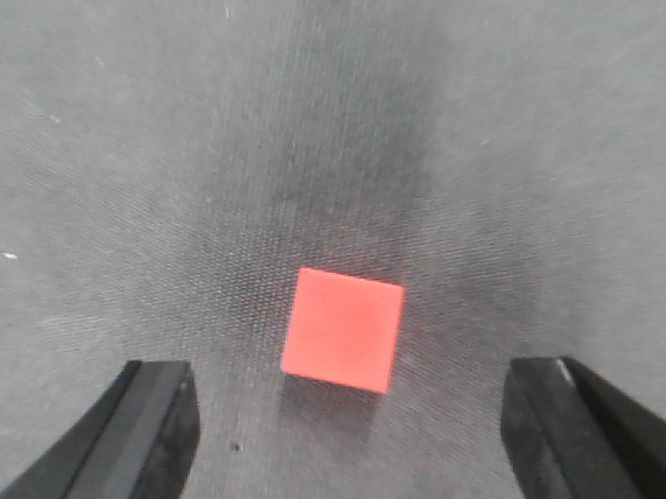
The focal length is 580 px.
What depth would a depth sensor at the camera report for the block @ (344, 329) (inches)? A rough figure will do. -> 7 in
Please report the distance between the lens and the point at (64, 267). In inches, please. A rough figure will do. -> 9 in
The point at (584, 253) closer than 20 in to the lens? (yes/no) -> Yes
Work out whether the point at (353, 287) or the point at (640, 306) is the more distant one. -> The point at (640, 306)
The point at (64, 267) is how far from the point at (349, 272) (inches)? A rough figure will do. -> 4 in
